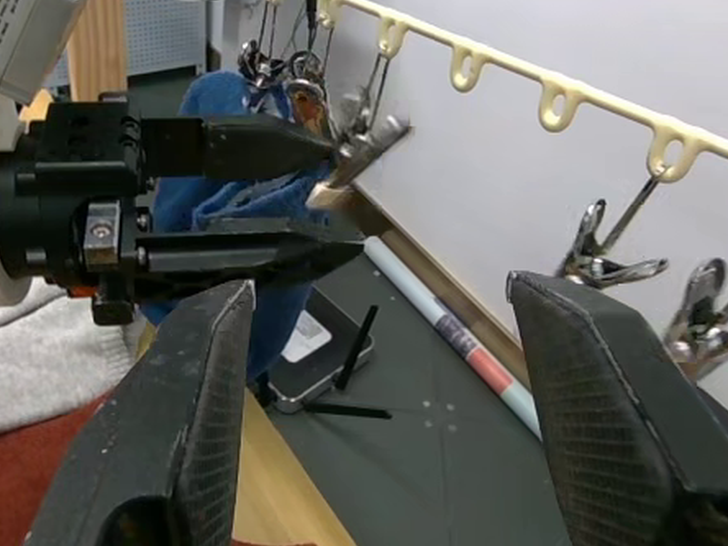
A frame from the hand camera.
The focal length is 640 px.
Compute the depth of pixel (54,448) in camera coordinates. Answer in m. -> 0.331 m.
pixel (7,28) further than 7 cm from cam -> Yes.
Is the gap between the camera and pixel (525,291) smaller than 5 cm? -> No.
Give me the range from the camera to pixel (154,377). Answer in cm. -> 7.3 cm.
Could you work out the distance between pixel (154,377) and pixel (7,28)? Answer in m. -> 0.133 m.
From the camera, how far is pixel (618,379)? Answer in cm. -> 7.2 cm.
